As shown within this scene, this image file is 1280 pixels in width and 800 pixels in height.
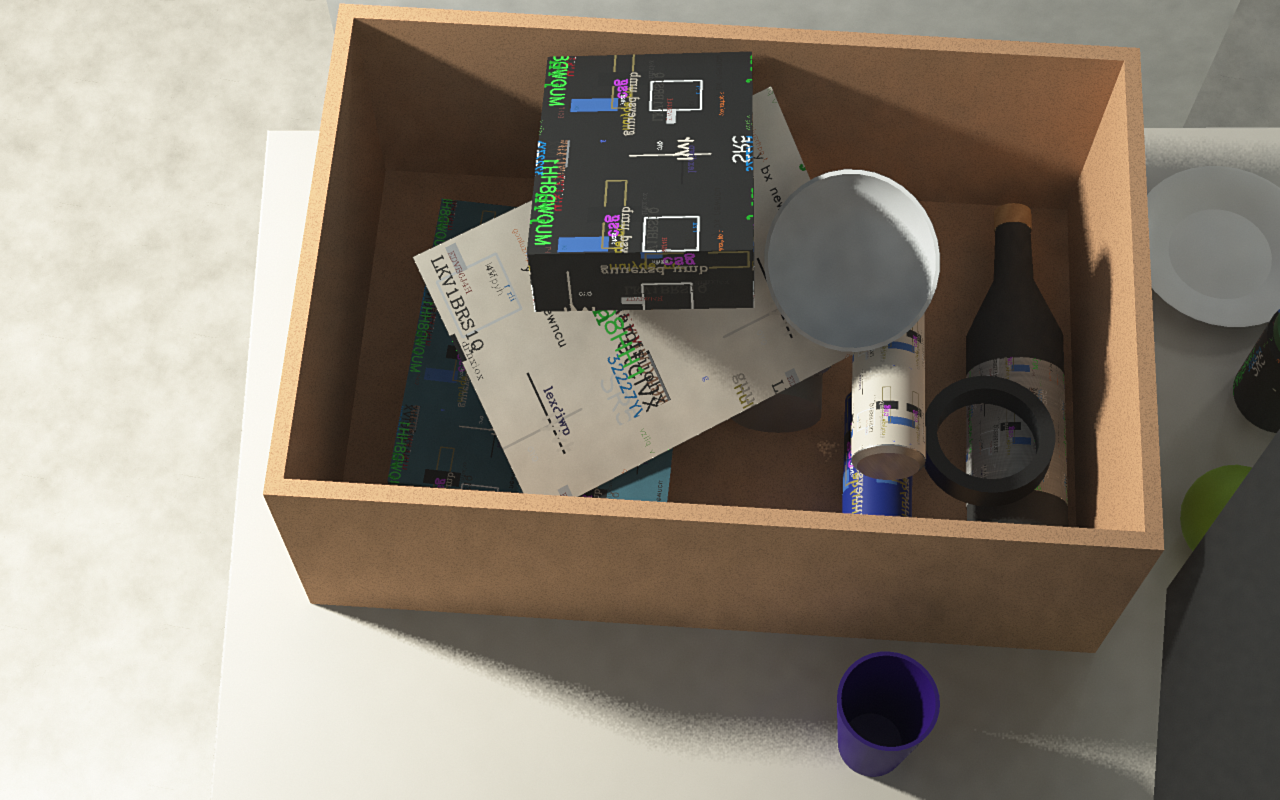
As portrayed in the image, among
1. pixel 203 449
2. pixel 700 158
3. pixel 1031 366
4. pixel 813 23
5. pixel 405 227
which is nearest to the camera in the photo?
pixel 700 158

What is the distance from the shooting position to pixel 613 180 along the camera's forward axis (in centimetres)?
141.8

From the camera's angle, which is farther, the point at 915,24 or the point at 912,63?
the point at 915,24

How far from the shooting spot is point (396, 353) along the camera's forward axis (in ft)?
5.351

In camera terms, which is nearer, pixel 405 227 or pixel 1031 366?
pixel 1031 366

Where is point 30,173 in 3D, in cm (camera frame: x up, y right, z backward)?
(30.7, -82.7, -272.7)

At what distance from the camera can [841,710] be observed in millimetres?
1394

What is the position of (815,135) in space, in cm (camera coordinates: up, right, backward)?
(21.2, 14.1, -161.2)

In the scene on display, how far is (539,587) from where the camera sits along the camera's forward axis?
147.6 cm

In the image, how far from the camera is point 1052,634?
1496 mm

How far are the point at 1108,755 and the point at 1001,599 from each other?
163mm

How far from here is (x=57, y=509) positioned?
2.519 metres

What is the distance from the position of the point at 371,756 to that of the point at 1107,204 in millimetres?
691

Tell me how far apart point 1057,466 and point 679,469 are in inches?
11.52

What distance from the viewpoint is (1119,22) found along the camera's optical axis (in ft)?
7.133

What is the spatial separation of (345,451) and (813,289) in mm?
393

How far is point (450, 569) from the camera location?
1453 millimetres
